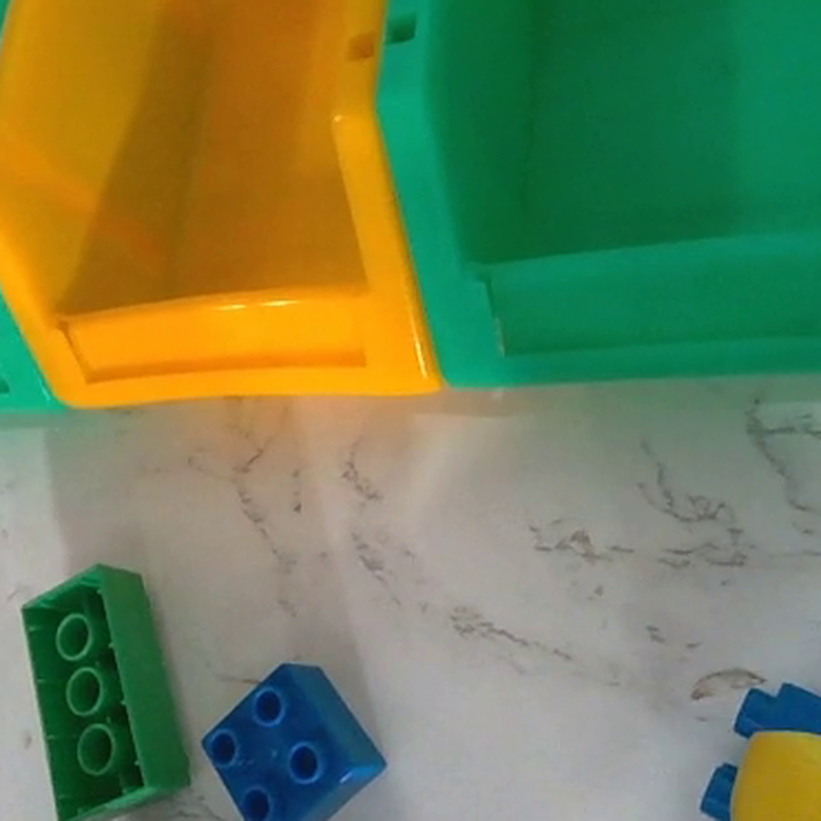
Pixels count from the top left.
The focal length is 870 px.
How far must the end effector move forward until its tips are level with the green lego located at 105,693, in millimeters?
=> 114 mm
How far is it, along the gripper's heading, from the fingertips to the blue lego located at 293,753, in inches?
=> 3.3 in
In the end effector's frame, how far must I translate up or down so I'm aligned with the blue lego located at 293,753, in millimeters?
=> down by 80 mm
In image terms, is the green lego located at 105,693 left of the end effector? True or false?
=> true
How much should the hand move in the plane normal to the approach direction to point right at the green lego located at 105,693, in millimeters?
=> left by 55 mm, down by 89 mm
